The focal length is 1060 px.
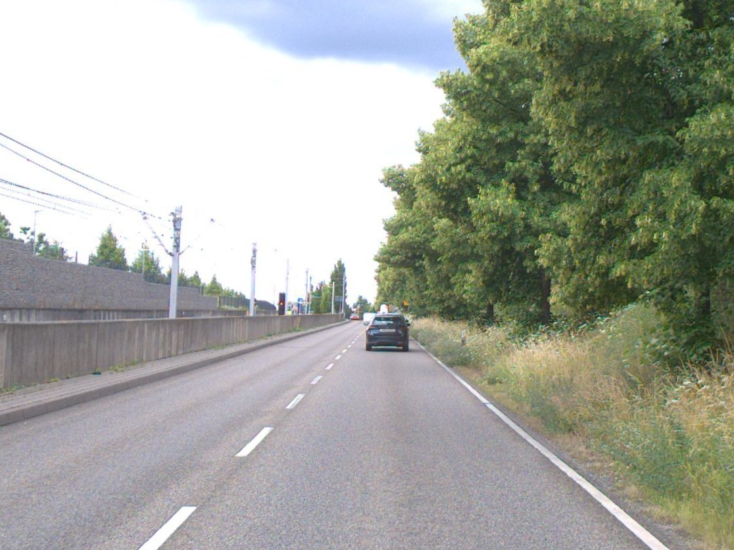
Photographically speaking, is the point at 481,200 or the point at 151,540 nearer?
the point at 151,540

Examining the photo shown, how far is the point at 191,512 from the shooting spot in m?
8.19

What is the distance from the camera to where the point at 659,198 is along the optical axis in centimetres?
1305

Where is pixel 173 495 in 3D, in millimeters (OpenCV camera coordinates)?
(-1608, 1754, 8869)

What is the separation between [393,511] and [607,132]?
252 inches

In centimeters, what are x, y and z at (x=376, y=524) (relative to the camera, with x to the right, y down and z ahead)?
(7, 175, 777)

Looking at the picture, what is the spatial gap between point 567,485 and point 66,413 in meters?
9.07

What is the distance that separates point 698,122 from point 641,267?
1.99 m

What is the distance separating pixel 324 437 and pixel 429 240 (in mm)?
30382

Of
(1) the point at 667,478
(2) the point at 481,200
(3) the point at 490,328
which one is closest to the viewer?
(1) the point at 667,478

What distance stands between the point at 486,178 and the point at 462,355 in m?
5.72

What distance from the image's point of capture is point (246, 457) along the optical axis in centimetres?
1125

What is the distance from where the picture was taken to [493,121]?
92.1 feet

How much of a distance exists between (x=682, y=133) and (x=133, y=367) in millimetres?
16011

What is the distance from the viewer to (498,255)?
1163 inches

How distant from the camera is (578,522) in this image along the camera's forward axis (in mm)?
7891

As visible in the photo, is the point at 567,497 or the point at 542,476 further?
the point at 542,476

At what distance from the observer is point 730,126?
11.5m

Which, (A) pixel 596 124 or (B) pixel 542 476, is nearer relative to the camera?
(B) pixel 542 476

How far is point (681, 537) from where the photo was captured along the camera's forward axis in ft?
24.1

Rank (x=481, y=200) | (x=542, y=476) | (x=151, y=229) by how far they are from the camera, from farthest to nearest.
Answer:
(x=151, y=229)
(x=481, y=200)
(x=542, y=476)

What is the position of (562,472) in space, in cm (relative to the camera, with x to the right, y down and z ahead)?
(193, 185, 1033)

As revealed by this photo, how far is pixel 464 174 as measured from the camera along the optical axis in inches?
1072
